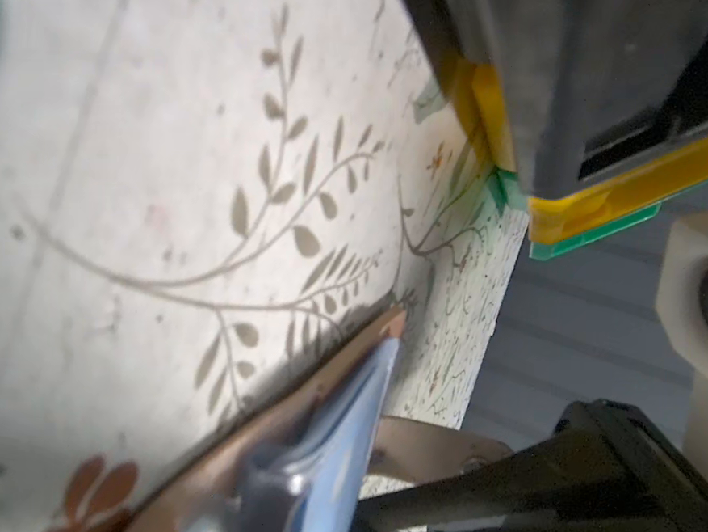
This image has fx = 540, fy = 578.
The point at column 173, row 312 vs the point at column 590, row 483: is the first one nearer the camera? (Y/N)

Y

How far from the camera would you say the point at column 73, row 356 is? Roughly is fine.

5 centimetres

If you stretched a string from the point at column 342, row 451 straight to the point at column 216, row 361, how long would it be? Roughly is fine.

5 centimetres

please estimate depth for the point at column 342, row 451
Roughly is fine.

12 centimetres

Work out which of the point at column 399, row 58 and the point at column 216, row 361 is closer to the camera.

The point at column 216, row 361

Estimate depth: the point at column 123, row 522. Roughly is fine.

6 centimetres

